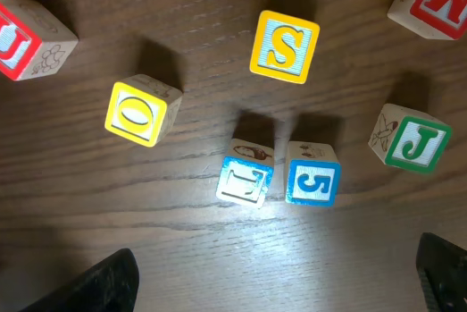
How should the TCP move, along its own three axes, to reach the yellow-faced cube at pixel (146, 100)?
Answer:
left by 6.5 cm, then up by 3.5 cm, then forward by 8.1 cm
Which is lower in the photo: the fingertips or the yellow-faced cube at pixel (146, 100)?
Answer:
the fingertips
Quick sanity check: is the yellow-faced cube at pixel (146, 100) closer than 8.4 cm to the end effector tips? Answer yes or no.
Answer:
no
